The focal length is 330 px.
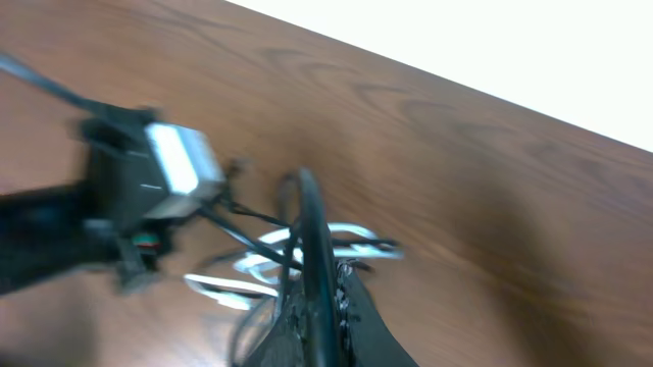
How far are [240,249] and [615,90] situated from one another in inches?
25.11

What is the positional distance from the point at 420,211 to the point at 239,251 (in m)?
0.287

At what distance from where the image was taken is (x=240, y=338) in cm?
43.8

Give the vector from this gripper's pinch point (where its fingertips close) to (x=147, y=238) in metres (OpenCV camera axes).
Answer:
(-0.111, 0.001, 0.113)

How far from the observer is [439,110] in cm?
61.6

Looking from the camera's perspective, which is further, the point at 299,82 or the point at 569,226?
the point at 299,82

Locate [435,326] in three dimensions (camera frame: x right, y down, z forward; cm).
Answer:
(15.3, 19.8, 44.9)

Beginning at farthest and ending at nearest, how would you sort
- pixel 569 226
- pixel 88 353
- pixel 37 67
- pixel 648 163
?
pixel 37 67 > pixel 648 163 > pixel 569 226 > pixel 88 353

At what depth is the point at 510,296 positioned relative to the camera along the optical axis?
46.9 centimetres

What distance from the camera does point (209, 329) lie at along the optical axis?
44.2 cm

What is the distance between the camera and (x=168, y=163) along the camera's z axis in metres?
0.168

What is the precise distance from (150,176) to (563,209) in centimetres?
60.2

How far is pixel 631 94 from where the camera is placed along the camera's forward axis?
516 millimetres

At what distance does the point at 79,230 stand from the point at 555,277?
22.71 inches

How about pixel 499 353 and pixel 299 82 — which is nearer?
pixel 499 353

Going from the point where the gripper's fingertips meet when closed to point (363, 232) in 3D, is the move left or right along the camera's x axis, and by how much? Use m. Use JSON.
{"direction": "right", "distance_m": 0.062}

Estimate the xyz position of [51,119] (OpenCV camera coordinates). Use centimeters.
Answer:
(-48.9, -11.2, 58.9)

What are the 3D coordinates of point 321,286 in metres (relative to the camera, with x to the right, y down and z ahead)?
(0.000, 0.026, 0.082)

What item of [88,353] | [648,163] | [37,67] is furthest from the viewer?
[37,67]

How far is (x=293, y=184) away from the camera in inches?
21.33

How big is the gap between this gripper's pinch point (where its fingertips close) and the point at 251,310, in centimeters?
39.8

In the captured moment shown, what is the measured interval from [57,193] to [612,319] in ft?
2.130

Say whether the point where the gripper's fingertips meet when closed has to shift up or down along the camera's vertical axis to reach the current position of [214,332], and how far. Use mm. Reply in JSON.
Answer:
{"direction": "down", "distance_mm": 168}

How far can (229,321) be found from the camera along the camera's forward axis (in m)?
0.447

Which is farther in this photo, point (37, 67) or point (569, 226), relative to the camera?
point (37, 67)

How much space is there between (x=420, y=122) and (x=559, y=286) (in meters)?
0.334

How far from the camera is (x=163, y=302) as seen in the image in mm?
456
